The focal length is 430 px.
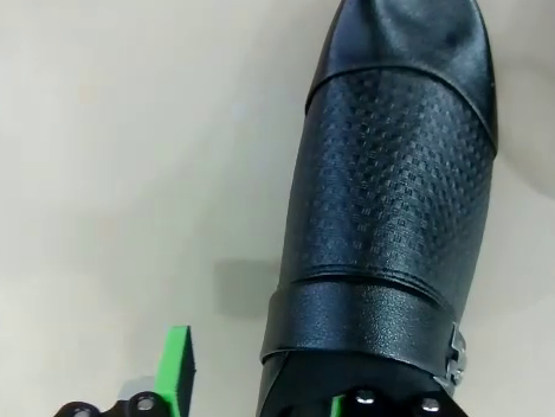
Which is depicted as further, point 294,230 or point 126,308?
point 126,308

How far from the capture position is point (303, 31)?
183 millimetres

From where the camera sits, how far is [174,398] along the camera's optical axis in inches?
3.98

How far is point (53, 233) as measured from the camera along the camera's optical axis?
0.715ft

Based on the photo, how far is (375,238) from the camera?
0.130 meters

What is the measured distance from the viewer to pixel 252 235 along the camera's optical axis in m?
0.207

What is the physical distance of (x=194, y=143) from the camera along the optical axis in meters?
0.199

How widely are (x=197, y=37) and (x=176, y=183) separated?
71 millimetres

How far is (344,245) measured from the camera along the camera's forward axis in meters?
0.133

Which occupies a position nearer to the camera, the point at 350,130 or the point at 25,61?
the point at 350,130

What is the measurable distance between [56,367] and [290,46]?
23.8 centimetres

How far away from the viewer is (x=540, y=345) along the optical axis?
0.206 meters

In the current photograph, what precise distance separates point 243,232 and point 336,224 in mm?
78

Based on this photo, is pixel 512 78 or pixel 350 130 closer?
pixel 350 130

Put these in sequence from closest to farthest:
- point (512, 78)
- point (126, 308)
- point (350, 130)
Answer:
point (350, 130)
point (512, 78)
point (126, 308)

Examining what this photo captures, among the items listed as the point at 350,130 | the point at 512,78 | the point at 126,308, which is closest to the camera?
the point at 350,130

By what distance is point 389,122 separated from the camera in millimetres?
141

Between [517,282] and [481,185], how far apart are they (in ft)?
0.270

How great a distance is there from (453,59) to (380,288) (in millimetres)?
91

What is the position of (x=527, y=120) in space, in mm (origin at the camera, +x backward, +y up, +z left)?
(-182, 43, -121)

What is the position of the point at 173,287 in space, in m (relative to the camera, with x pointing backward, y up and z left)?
(-0.218, -0.041, 0.054)

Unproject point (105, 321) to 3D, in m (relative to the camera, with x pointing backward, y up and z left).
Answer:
(-0.227, -0.065, 0.098)

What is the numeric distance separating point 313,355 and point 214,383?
0.129 m
